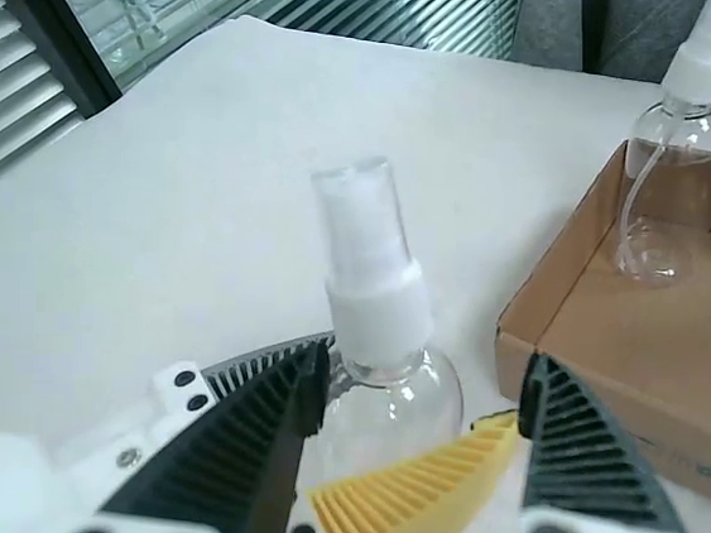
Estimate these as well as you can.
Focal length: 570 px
Q1. i need the depth for the spot at pixel (630, 527)
A rough figure will do. Spell it out.
A1. seven centimetres

Q2. How much extra distance from the camera does the spot at pixel (691, 325) have compared with the spot at pixel (411, 407)? A rough figure will do. Spell it out.
A2. fourteen centimetres

Q3. Estimate the camera's range to the spot at pixel (190, 273). A rough figure will do. Spell it out.
A3. forty-two centimetres

Q4. Please report the distance between the lens and the spot at pixel (388, 29). A rough figure will do. Spell it out.
A4. ninety-nine centimetres

